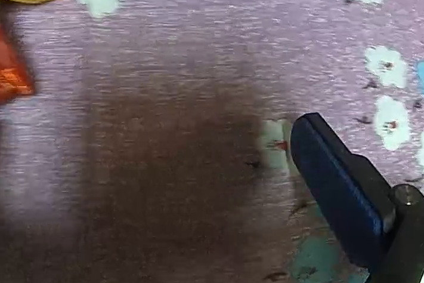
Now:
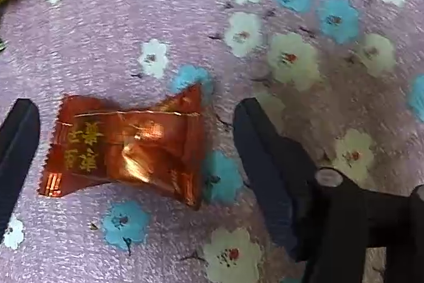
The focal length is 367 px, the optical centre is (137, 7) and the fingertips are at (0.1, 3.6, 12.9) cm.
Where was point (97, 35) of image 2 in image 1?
[183, 91]
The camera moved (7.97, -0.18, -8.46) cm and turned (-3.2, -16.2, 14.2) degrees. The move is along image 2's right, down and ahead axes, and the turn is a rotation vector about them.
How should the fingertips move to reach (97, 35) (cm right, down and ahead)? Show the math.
Same point in image 1: (183, 91)
Lens distortion: small
With the camera's turn undone = (183, 91) rotated by (3.2, 16.2, -14.2) degrees = (312, 48)
Shift in x = 312 - 97 = 215 px
Pixels from centre = 312 - 137 = 175 px
Depth = (focal length * move right - pixels from centre * move ahead) / shift = (367 * 7.97 - 175 * (-8.46)) / 215 = (2924.99 - (-1480.5)) / 215 = 4405.49 / 215 = 20.5 cm
Right of the camera = (x - centre x) * depth / focal length = (97 - 137) * 20.5 / 367 = -2.2 cm
Down from the camera = (y - centre y) * depth / focal length = (35 - 7) * 20.5 / 367 = 1.6 cm
From the fingertips = (right, down, depth) - fingertips = (-2.2, 1.6, 20.5) - (0.1, 3.6, 12.9) = (-2.3, -2.0, 7.6) cm
Would closing now pinch that exact spot? no
